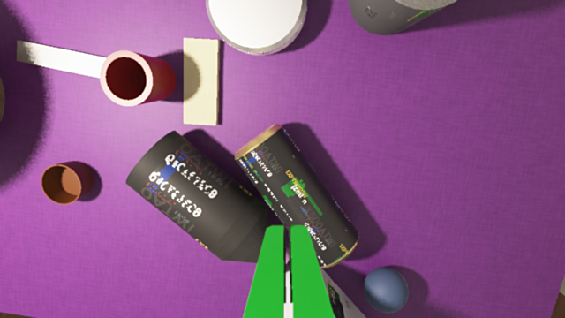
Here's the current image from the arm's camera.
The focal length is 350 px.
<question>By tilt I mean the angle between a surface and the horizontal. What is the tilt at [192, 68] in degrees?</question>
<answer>About 0 degrees.</answer>
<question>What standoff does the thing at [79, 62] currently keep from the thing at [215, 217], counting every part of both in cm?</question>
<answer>About 7.0 centimeters.</answer>
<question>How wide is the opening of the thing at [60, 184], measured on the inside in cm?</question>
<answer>About 3.9 centimeters.</answer>
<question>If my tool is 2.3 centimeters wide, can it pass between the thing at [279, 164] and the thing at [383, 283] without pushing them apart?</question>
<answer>Yep.</answer>
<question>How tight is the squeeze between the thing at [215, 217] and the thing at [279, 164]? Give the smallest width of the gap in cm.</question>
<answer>About 0.4 centimeters.</answer>
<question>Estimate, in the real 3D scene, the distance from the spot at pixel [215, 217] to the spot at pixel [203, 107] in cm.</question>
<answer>About 10.8 centimeters.</answer>
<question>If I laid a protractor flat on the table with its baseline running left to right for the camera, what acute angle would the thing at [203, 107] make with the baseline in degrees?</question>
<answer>About 87 degrees.</answer>
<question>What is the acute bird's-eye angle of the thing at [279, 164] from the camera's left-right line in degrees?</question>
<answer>About 54 degrees.</answer>
